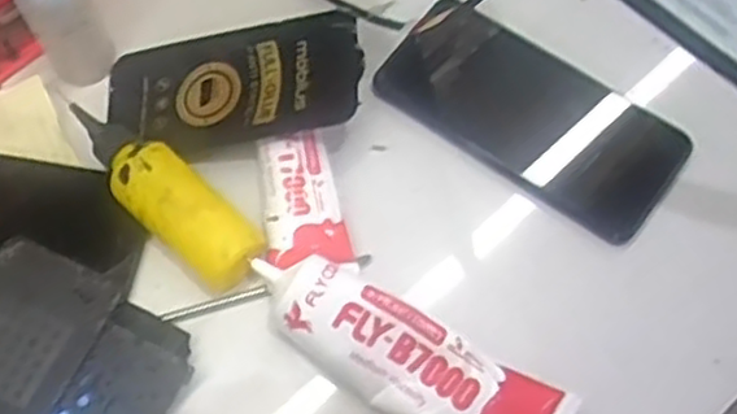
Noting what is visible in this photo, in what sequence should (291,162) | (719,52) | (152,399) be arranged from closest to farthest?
(152,399) < (291,162) < (719,52)

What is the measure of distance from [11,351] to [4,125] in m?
0.13

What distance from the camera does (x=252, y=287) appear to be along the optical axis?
43.1 centimetres

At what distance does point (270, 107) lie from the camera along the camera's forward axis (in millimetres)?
443

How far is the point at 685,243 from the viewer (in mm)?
477

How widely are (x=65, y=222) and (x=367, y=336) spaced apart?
24.2 centimetres

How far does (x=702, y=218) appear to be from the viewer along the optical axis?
0.46m

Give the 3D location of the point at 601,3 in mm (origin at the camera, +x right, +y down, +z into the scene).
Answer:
(137, -119, 523)

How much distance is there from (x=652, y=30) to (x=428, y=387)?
0.848ft

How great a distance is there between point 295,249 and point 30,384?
0.14m

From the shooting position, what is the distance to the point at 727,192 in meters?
0.46

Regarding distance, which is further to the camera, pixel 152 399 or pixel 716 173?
pixel 716 173

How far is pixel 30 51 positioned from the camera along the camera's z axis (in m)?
0.48

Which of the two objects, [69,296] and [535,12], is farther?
[535,12]

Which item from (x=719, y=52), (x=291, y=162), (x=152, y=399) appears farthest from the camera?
(x=719, y=52)

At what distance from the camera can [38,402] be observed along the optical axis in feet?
1.29

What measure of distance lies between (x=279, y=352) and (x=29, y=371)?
0.12 meters

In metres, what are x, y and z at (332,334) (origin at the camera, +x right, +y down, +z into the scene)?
(-0.016, 0.058, 0.393)

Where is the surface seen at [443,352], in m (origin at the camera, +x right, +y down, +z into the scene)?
(0.034, 0.067, 0.395)

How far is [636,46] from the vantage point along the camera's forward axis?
0.52 metres

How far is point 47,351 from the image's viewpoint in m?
0.41

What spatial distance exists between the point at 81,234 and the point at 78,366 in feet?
0.52

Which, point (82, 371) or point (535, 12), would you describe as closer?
point (82, 371)
